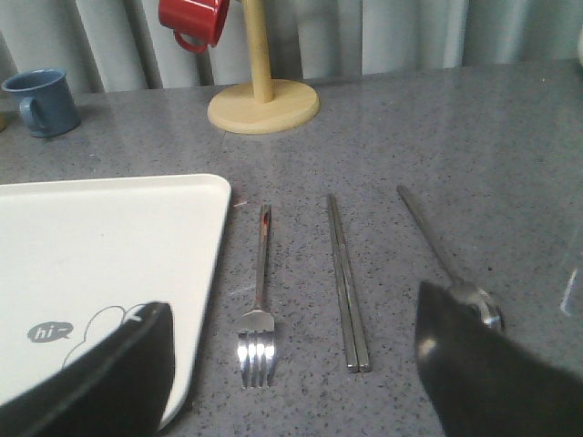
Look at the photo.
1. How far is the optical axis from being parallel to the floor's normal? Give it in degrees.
about 52°
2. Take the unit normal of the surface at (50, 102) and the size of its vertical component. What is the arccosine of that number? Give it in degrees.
about 87°
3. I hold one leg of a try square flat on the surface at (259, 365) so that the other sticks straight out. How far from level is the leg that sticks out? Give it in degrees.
about 83°
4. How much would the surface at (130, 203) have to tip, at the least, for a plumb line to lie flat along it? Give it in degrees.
about 89°
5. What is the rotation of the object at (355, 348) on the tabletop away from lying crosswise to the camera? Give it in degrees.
about 89°
